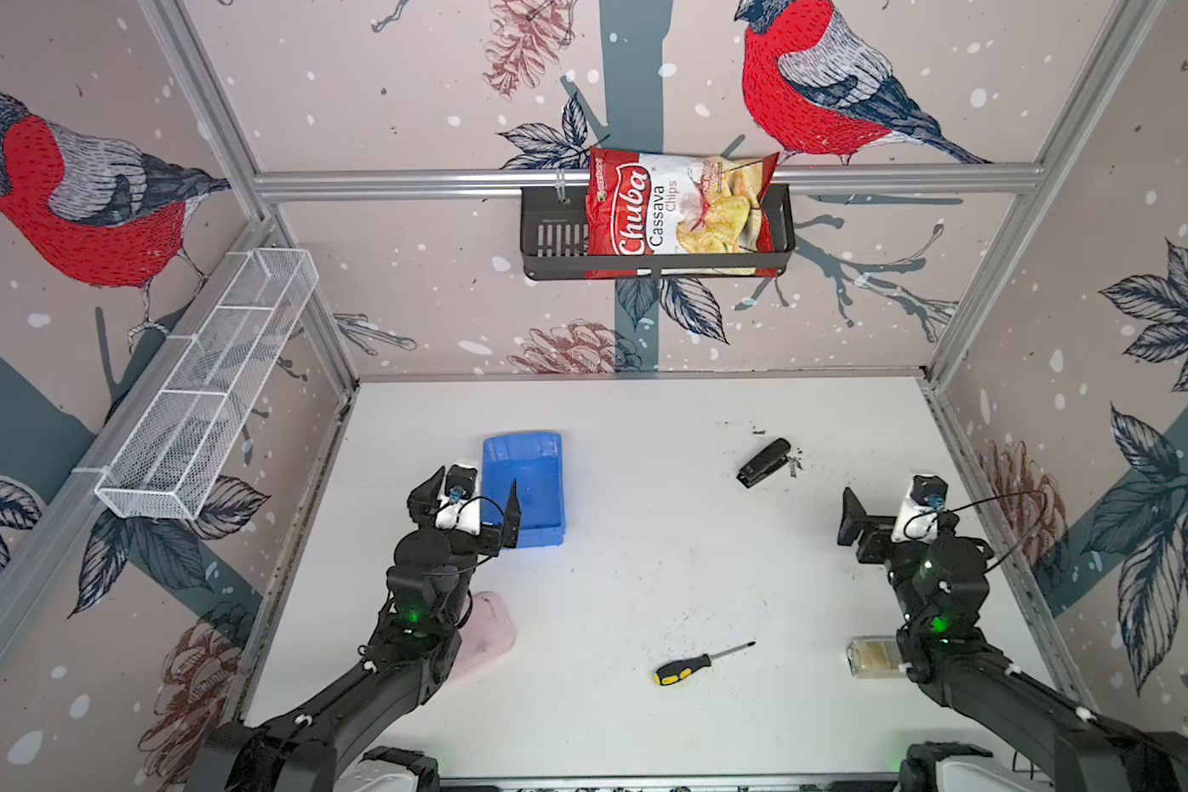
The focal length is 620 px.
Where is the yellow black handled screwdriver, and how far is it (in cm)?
(679, 670), 84.5 cm
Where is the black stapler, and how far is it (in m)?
(773, 458), 1.060 m
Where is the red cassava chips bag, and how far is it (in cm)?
(652, 213), 89.3 cm
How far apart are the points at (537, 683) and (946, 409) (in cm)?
94.7
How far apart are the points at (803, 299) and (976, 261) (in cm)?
29.0
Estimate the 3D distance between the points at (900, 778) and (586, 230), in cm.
82.1
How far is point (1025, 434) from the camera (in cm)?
105.2
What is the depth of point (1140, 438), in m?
0.79
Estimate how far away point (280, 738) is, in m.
0.45
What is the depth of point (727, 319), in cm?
119.1
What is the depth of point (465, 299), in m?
1.13
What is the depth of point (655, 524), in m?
1.02
